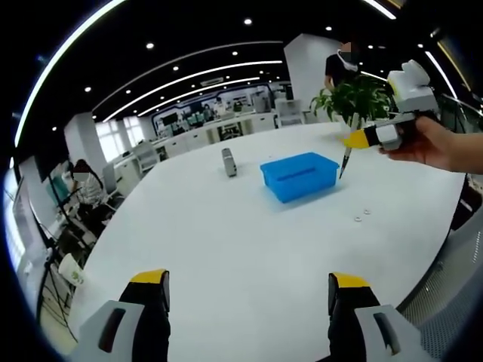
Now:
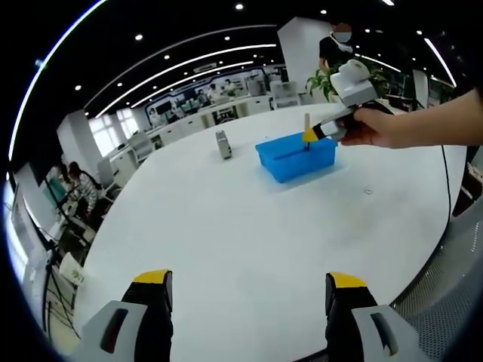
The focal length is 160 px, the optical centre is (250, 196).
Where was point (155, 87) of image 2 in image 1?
[162, 98]
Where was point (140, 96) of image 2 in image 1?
[148, 105]
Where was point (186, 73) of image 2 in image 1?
[193, 86]
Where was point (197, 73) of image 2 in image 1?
[204, 86]
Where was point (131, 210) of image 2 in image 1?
[135, 219]
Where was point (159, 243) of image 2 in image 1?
[163, 254]
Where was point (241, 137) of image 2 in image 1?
[245, 155]
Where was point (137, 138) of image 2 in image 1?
[142, 147]
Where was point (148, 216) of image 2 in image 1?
[152, 227]
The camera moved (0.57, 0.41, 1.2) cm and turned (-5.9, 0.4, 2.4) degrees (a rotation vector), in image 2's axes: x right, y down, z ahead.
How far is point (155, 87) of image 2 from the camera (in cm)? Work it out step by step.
In image 1: (162, 98)
Lens distortion: too large to triangulate
Depth ≈ 384.4 cm
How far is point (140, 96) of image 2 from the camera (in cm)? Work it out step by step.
In image 1: (148, 105)
Lens distortion: too large to triangulate
Depth ≈ 381.9 cm
